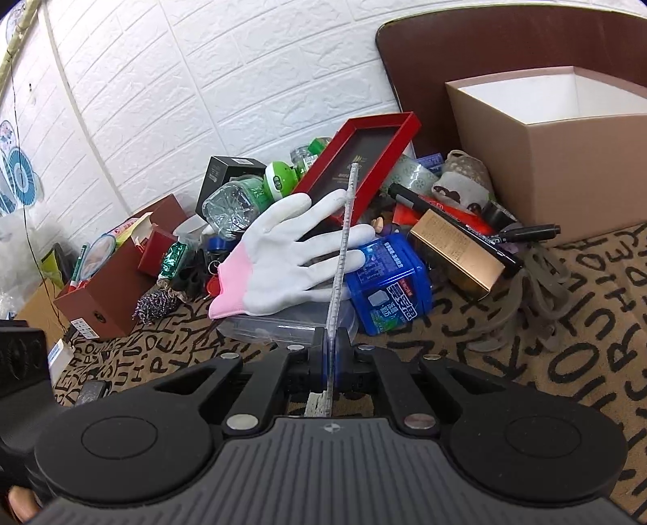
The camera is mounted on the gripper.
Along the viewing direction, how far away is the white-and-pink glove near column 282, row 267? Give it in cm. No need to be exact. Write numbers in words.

twenty-six centimetres

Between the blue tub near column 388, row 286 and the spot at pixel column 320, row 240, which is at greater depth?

the spot at pixel column 320, row 240

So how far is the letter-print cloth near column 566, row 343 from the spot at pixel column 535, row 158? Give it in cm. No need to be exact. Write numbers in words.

fourteen centimetres

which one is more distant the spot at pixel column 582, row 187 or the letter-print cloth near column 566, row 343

the spot at pixel column 582, row 187

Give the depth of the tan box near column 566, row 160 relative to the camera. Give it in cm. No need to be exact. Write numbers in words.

eighteen centimetres

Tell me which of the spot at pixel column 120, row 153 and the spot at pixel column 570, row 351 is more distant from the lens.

the spot at pixel column 120, row 153

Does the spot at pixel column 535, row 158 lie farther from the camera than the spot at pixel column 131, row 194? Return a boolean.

false

